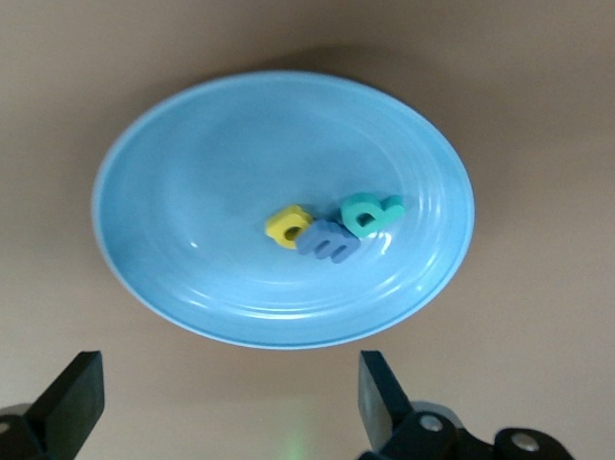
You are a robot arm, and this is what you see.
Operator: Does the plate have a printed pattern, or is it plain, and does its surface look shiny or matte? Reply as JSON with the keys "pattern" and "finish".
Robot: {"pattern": "plain", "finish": "shiny"}
Operator: how wide would u say the blue plate at (179,170) is
Reply in plain English.
Robot: I'd estimate 191 mm.
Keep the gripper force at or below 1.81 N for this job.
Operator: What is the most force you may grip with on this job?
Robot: 1.81 N
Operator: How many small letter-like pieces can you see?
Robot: Three
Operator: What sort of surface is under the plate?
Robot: A plain beige surface
